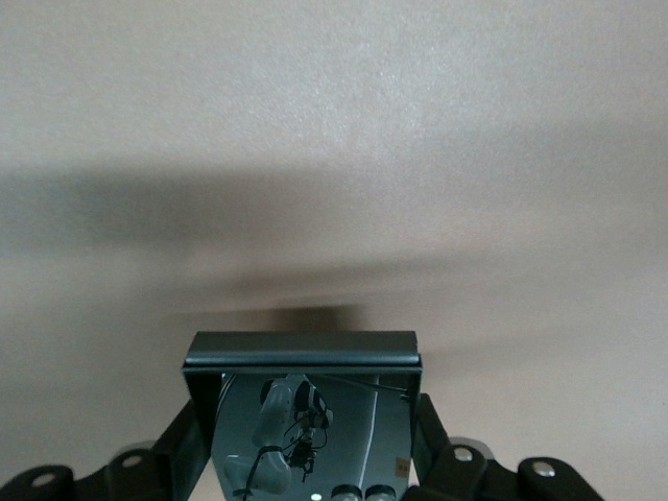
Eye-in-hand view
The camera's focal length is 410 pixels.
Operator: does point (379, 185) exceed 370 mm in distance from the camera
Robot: Nope.
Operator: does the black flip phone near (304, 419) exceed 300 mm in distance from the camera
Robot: Nope.
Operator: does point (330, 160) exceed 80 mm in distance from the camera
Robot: Yep.
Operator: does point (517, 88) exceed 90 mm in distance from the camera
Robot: Yep.
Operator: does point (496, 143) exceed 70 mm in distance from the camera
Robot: Yep.
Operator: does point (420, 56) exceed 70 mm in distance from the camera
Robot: Yep.
